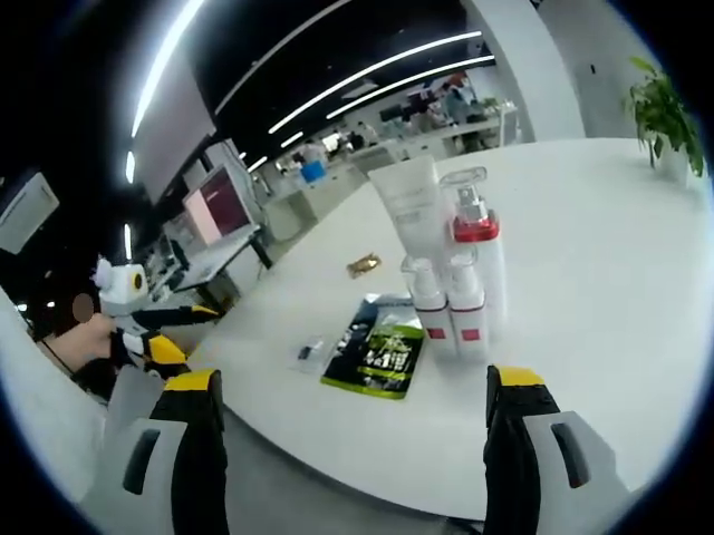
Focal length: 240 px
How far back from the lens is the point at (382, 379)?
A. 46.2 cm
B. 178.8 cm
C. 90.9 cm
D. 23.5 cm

D

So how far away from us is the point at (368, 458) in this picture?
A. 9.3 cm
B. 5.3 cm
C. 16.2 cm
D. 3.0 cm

C

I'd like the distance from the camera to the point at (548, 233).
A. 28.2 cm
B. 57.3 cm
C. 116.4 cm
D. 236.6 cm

A

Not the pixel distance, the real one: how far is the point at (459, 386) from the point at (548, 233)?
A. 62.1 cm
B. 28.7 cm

B

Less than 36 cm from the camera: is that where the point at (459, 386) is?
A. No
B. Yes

B

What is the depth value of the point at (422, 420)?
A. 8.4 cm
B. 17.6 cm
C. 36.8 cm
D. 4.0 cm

B

